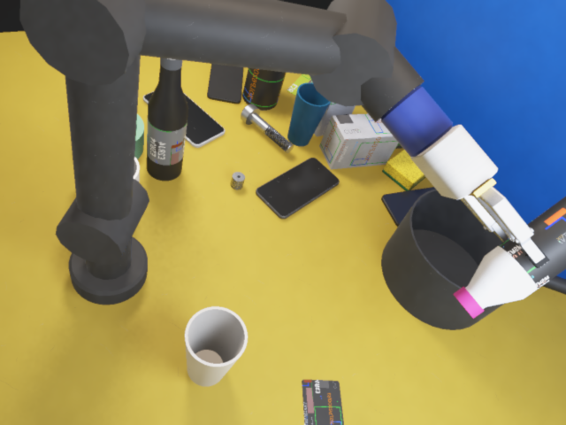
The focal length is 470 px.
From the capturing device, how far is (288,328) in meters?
0.683

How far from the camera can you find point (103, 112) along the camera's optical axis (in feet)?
1.304

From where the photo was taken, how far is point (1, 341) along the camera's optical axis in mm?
579

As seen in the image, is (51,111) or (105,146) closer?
(105,146)

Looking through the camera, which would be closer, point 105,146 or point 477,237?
point 105,146

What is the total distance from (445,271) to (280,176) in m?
0.330

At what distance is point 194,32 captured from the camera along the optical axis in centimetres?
36.5

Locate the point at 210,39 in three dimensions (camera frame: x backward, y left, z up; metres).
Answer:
(-0.374, 0.058, 0.138)

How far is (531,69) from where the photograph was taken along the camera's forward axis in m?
0.953

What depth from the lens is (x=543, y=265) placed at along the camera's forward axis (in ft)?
1.458

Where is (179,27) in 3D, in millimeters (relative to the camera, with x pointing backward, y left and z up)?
(-358, 79, 141)

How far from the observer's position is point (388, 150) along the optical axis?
914 mm

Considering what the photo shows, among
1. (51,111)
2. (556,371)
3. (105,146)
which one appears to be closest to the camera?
(105,146)

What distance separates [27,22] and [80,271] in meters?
0.375

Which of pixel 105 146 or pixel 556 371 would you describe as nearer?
pixel 105 146

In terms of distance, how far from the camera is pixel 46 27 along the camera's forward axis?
325 mm

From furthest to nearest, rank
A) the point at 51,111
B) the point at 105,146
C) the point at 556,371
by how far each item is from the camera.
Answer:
the point at 51,111 → the point at 556,371 → the point at 105,146

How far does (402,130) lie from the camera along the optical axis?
18.02 inches

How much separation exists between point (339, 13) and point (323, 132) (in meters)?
0.511

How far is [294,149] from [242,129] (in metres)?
0.108

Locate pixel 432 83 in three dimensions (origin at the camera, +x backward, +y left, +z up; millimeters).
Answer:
(-1176, -372, 319)

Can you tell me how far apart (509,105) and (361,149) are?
37.6 centimetres

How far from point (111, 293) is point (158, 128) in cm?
25.0
